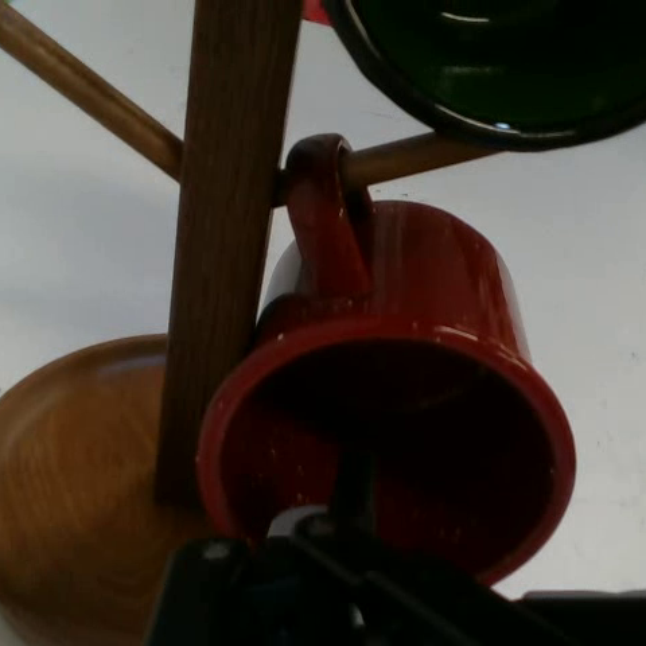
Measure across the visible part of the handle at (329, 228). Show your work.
Actual size: about 4.4 cm
Edge pixels: (329, 135), (329, 296)
Apparent size = 296 - 135 = 161 px
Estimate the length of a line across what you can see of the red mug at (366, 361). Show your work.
Actual size: about 8.8 cm
Edge pixels: (257, 326), (568, 426)
Apparent size = sqrt((568 - 257)^2 + (426 - 326)^2) = 327 px
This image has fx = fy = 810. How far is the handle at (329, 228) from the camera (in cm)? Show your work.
Depth = focal length * actual size / apparent size = 810 * 4.4 / 161 = 22.1 cm
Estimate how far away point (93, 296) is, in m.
0.384
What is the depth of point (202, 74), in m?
0.189
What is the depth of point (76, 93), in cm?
20.1
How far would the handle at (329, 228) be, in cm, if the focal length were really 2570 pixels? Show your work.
Depth = focal length * actual size / apparent size = 2570 * 4.4 / 161 = 70.2 cm
